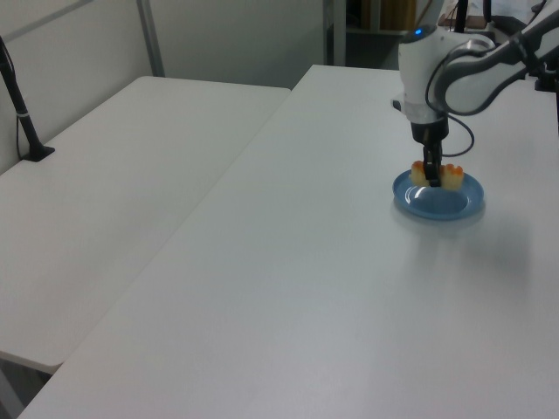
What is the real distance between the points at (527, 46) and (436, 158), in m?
0.33
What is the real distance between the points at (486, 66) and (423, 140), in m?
0.25
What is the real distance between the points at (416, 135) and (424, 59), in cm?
17.8
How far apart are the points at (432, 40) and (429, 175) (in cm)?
29.6
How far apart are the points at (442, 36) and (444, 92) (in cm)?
12.1
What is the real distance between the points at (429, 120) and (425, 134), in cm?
4.1
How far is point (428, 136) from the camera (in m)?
1.09
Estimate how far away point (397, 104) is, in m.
1.12
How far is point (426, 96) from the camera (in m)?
1.03
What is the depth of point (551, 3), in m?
0.83
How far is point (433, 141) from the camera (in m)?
1.10
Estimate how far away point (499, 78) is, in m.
0.89
